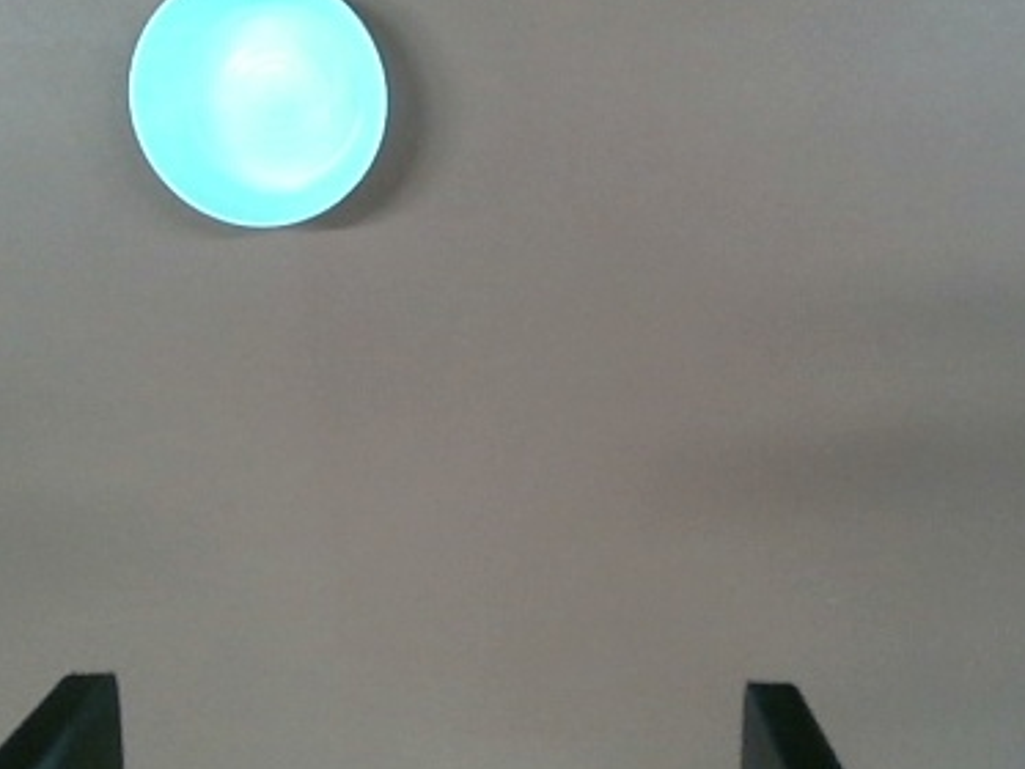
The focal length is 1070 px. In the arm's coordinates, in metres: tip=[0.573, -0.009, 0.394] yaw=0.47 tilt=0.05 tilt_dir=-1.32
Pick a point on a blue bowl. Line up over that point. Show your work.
Blue bowl: pixel (259, 105)
Where the gripper would land: (493, 303)
Error right in the picture ≈ -0.117 m
Error up in the picture ≈ 0.103 m
Picture right, in the arm's axes = (cos(yaw), sin(yaw)) = (cos(0.47), sin(0.47)) = (0.892, 0.453)
Picture up, in the arm's axes = (-sin(yaw), cos(yaw)) = (-0.453, 0.892)
Move = error right × picture right + error up × picture up = -0.117 × (0.892, 0.453) + 0.103 × (-0.453, 0.892) = (-0.151, 0.039) m
Target = tip + move = (0.573, -0.009) + (-0.151, 0.039) = (0.422, 0.030) m
Distance to move = √((-0.151)² + 0.039²) = 0.156 m
Lined up before moving (within 0.02 m)? 0.156 ≥ 0.02, so no
